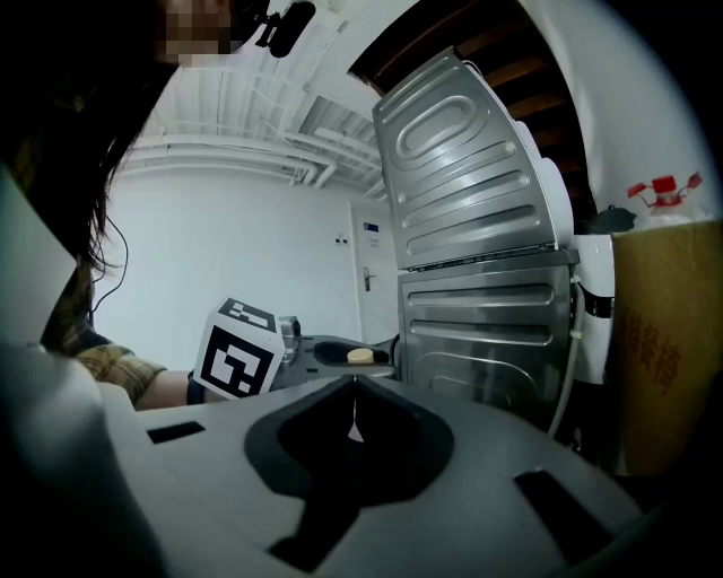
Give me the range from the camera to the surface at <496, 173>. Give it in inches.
11.9 inches

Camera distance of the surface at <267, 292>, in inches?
61.3 inches

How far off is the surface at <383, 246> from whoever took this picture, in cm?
248.1 centimeters

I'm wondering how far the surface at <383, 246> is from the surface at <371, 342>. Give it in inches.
54.7 inches

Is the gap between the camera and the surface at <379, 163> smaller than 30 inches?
no

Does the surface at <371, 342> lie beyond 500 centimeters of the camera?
no

